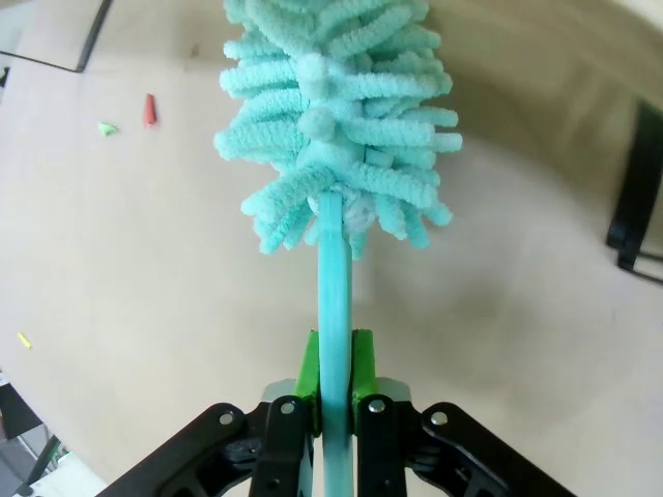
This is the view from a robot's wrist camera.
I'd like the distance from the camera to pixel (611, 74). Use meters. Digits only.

0.141

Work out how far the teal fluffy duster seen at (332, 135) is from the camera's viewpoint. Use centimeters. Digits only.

9.3

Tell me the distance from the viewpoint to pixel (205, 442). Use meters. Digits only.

0.085

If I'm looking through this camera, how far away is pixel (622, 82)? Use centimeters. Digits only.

13.9

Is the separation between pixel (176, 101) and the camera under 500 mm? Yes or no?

Yes

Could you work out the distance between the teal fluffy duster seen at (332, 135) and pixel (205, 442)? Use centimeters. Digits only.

8.6

